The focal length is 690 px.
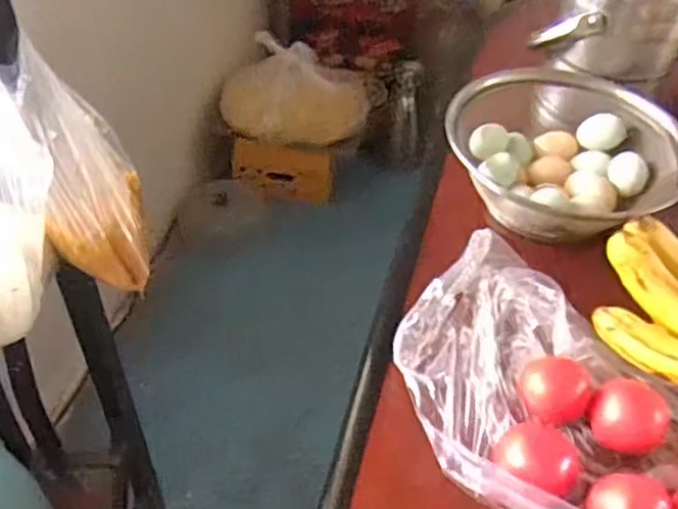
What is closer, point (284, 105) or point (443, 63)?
point (284, 105)

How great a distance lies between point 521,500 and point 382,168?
1455 mm

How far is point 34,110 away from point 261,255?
1.342m

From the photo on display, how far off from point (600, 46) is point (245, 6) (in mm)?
1185

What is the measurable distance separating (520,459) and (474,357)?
0.345ft

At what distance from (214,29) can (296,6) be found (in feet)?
1.529

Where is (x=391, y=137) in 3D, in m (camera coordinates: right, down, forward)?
(0.144, -0.321, 1.899)

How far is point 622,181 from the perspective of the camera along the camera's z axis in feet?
2.475

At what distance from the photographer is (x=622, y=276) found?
624 mm

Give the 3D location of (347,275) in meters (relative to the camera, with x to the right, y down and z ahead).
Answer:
(0.023, 0.057, 1.881)

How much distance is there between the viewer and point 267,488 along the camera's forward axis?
1270 millimetres

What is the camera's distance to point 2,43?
20.56 inches

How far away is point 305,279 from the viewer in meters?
1.878

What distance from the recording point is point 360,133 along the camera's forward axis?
73.17 inches

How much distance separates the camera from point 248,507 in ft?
4.077

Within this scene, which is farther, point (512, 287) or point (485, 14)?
point (485, 14)

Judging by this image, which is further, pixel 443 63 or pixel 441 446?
pixel 443 63

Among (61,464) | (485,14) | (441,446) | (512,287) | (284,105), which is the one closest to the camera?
(441,446)

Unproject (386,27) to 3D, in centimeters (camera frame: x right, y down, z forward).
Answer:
(14.8, -71.3, 217.1)

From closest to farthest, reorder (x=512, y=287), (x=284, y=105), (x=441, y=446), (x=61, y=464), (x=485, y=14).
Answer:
1. (x=441, y=446)
2. (x=512, y=287)
3. (x=61, y=464)
4. (x=284, y=105)
5. (x=485, y=14)

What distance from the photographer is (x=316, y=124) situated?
179.3 centimetres

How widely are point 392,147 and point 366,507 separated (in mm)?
1456

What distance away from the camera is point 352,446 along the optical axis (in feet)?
1.874
